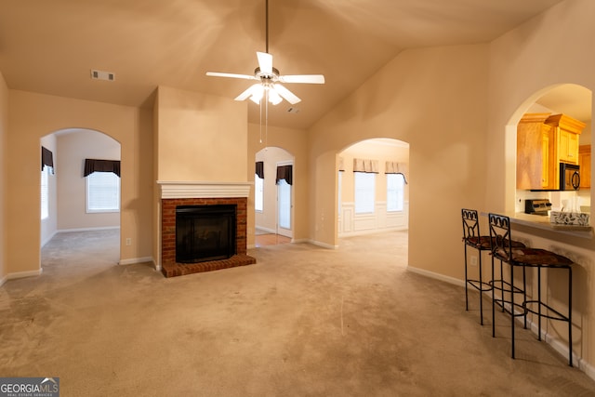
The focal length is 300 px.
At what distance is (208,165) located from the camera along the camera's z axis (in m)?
4.98

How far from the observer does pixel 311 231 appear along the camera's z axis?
22.8 feet

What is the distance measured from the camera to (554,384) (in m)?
2.03

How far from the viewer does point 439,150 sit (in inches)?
169

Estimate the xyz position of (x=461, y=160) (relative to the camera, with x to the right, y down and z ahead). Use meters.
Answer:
(2.24, -0.52, 4.04)

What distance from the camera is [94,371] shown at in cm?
215

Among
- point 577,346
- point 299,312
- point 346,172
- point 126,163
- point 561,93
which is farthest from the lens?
point 346,172

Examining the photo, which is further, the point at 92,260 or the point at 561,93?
the point at 92,260

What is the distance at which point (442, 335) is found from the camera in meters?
2.69

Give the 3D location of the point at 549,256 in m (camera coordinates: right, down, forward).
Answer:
(1.98, 0.45, 2.32)

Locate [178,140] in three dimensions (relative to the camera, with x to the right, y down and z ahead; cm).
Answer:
(-188, -91, 469)

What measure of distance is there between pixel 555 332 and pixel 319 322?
6.59ft

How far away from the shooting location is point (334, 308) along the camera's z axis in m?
3.28

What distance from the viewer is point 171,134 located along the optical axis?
4.62 metres

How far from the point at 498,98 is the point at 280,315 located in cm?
357

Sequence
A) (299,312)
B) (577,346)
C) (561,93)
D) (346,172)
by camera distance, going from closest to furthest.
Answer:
(577,346) < (299,312) < (561,93) < (346,172)

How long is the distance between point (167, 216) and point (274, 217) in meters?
4.21

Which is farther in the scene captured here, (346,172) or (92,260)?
(346,172)

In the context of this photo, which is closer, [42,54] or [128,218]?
[42,54]

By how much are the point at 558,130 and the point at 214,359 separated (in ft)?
15.9

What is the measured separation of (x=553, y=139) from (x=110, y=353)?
215 inches

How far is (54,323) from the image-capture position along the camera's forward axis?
2.91 m

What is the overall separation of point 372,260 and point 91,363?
4302mm
